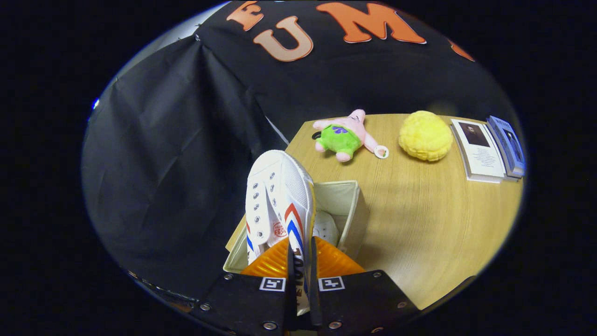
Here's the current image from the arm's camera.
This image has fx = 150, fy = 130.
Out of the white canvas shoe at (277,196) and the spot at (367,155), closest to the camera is the white canvas shoe at (277,196).
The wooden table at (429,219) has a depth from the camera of 248 millimeters.
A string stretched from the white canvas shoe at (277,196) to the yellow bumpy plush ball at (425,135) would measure 393 millimeters.
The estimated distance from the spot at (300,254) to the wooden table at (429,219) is 331 millimeters.
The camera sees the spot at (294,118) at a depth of 949 millimeters.
